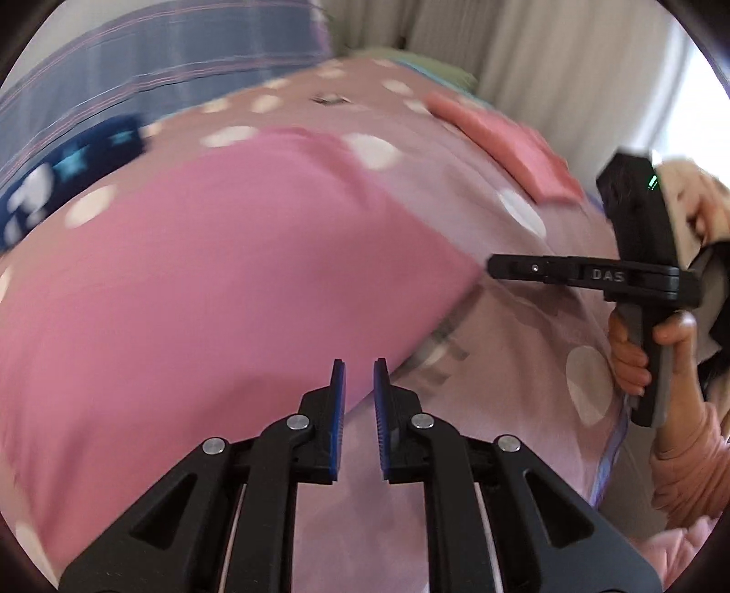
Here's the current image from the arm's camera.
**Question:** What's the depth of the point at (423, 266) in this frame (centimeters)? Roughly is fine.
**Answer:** About 20 cm

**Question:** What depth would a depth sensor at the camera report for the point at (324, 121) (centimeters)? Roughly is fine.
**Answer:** About 31 cm

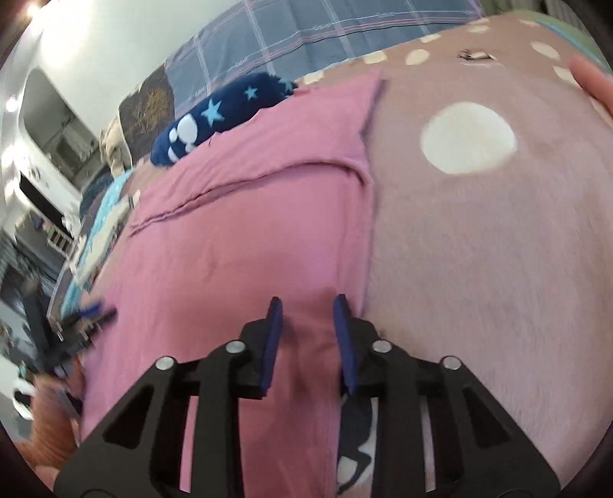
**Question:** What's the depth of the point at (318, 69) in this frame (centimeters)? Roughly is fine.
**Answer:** About 66 cm

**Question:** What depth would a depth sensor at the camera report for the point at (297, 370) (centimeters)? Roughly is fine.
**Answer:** About 10 cm

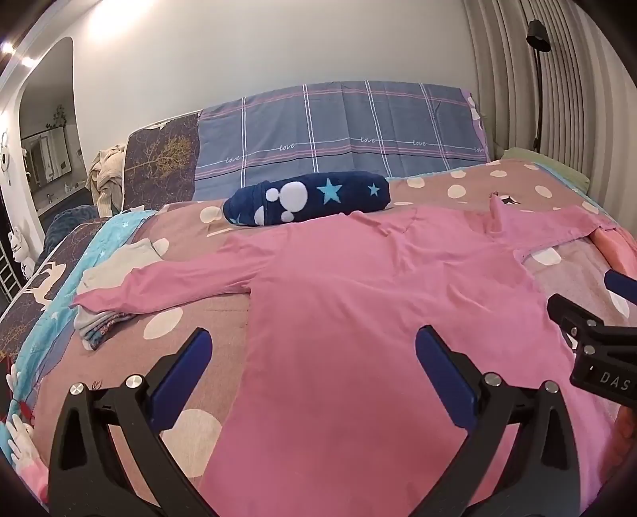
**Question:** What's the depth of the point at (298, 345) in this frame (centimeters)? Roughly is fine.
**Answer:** About 23 cm

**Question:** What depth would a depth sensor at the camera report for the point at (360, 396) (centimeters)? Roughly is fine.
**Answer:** About 18 cm

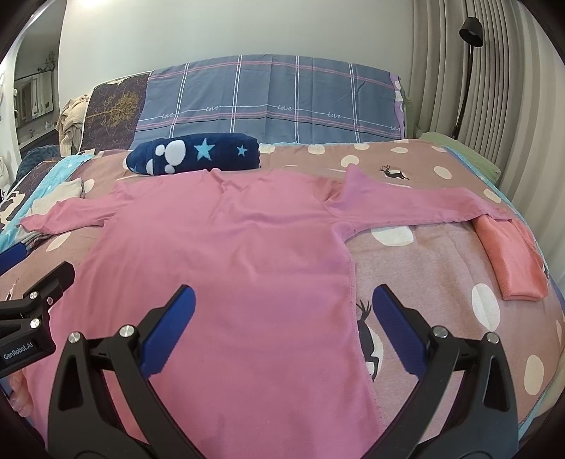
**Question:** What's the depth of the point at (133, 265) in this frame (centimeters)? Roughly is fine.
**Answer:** About 23 cm

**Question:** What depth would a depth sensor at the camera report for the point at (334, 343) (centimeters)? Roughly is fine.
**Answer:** About 17 cm

